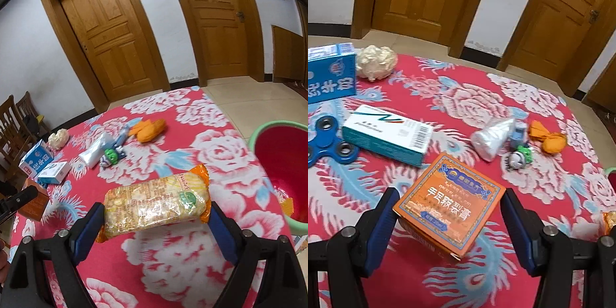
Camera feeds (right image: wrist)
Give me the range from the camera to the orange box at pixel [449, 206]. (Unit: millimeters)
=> roughly 101 mm
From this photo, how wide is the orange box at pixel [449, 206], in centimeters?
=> roughly 4.4 cm
